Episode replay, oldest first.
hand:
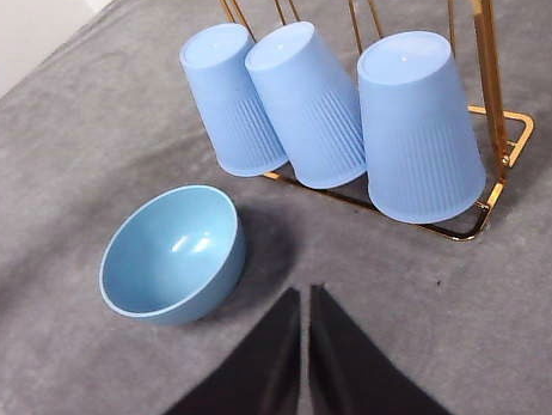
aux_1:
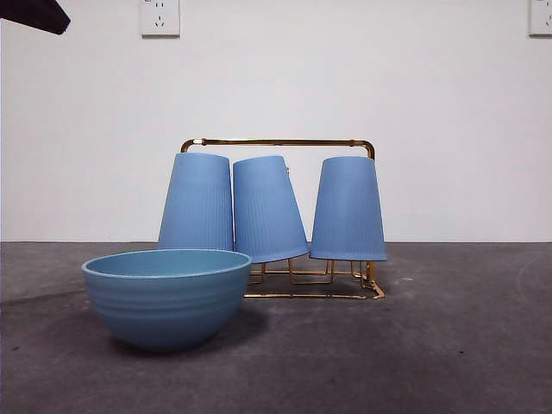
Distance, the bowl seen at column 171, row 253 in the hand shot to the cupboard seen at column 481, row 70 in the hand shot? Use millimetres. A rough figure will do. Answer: 295 mm.
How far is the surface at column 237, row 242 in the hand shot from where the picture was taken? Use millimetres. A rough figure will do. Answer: 418 mm.
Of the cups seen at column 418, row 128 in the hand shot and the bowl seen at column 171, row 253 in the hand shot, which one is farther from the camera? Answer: The bowl.
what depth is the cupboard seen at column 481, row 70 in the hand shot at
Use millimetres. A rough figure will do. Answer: 333 mm.
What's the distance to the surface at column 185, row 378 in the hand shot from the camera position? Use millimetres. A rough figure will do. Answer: 416 mm.
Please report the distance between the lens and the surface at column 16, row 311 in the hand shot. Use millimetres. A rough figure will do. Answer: 543 mm.
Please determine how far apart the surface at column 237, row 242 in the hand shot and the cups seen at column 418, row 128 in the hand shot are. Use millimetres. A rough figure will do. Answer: 171 mm.
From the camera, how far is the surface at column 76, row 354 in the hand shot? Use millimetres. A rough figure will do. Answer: 476 mm.
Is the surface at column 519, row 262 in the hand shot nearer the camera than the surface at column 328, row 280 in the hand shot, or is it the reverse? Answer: The surface at column 519, row 262 in the hand shot.
